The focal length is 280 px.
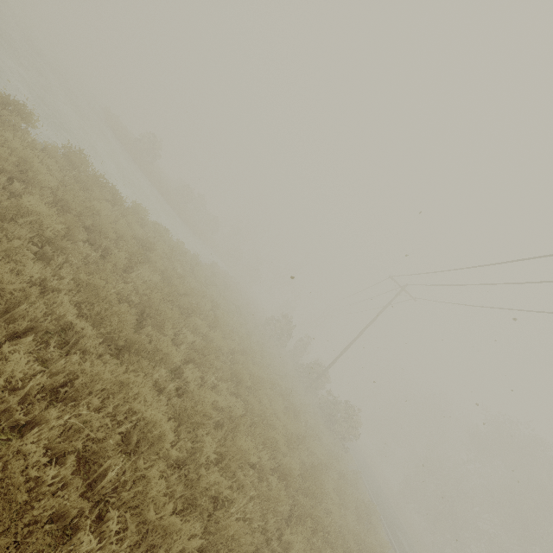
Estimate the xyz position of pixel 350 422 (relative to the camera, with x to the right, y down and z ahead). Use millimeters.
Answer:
(5039, 9931, 18859)

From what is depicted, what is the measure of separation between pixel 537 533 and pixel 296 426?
28417 millimetres

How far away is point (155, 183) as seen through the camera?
24859mm

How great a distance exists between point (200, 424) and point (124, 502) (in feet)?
5.55

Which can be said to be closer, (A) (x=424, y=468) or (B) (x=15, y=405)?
(B) (x=15, y=405)

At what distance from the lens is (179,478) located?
3857 millimetres

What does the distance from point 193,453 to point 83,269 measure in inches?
148

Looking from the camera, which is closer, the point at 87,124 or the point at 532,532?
the point at 87,124

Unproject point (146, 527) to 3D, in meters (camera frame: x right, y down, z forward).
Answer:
(-1.27, 2.45, 2.70)

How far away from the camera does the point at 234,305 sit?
16.5 metres

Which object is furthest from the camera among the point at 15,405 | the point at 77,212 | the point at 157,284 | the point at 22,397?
the point at 157,284

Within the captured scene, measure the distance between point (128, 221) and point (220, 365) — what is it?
5416 mm

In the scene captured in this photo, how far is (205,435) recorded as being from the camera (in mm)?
4602

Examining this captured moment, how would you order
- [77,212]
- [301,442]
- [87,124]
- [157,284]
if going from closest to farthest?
[77,212] → [157,284] → [301,442] → [87,124]

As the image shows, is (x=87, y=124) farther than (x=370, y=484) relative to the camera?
No

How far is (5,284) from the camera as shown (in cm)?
301

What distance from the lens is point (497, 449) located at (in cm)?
2784

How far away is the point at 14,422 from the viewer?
2.67 m

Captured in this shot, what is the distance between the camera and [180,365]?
666 cm

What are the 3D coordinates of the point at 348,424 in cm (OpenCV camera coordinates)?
(488, 1002, 1870)
